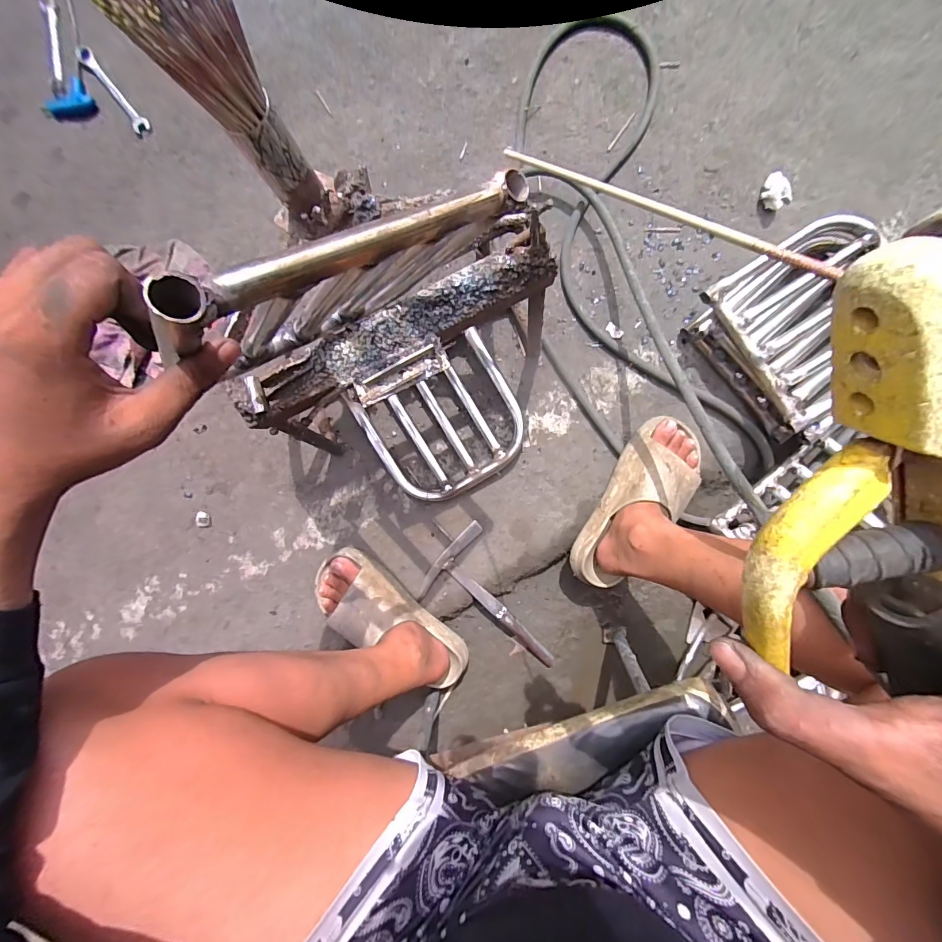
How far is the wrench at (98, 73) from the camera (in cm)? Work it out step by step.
Edges: (77, 48), (148, 135)
True size across the view ≈ 19.9 cm
Apparent size = √((148 - 77)² + (135 - 48)²) = 112 px
Focal length ≈ 410 px
Depth = focal length · true size / apparent size = 410 · 19.9 / 112 = 72.8 cm
